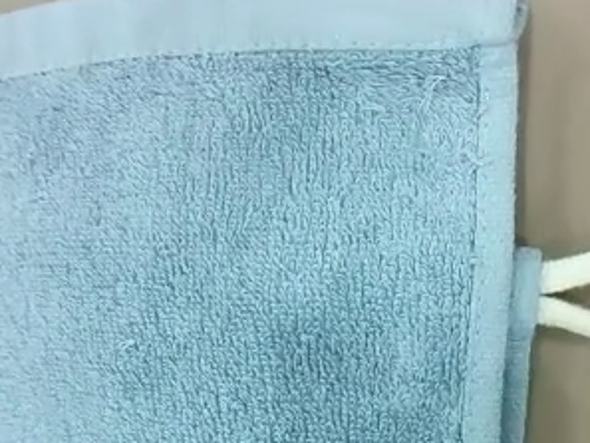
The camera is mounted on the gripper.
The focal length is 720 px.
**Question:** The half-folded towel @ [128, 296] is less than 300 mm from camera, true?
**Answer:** Yes

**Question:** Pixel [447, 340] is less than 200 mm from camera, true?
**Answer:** Yes

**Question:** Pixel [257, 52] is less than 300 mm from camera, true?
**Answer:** Yes

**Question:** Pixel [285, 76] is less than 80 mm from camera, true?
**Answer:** No

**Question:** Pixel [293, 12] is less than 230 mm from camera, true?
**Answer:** Yes

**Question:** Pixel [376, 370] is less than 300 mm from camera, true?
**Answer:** Yes

